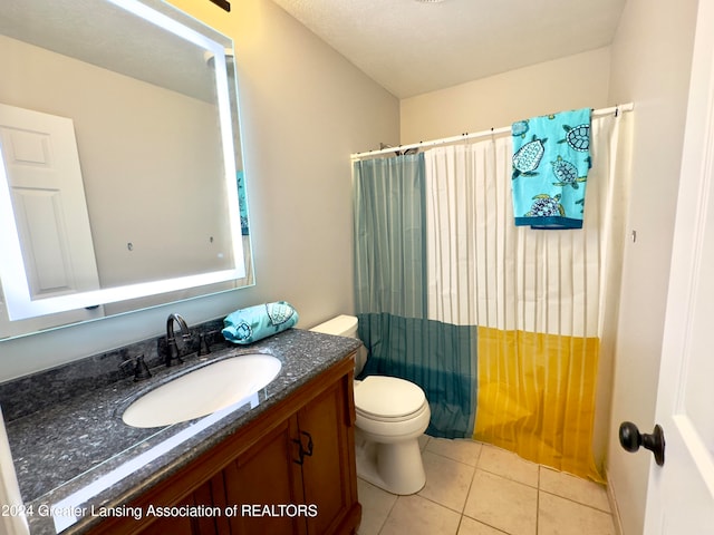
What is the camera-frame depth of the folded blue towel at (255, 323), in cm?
129.6
